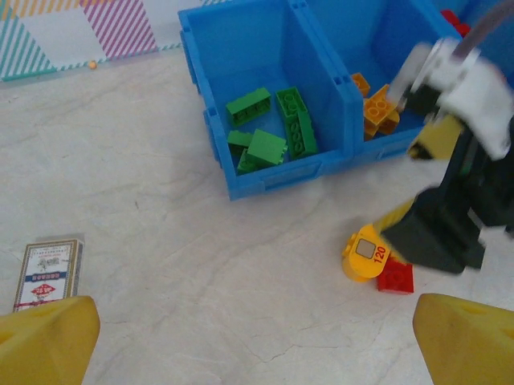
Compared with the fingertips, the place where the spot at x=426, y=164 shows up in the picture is higher.
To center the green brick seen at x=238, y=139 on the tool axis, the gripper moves 0.018 m to the left and 0.043 m down.
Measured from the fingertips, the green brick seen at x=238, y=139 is 0.327 m away.
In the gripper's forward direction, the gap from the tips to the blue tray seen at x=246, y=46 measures 0.425 m.
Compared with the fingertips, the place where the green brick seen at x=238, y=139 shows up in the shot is higher.
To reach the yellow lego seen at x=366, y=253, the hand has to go right.
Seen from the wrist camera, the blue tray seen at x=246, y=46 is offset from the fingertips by 0.008 m to the left.
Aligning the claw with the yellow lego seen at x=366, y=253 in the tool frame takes 0.124 m to the right and 0.137 m down.
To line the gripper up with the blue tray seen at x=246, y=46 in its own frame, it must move 0.065 m up.
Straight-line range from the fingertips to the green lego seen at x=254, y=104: 0.378 m.
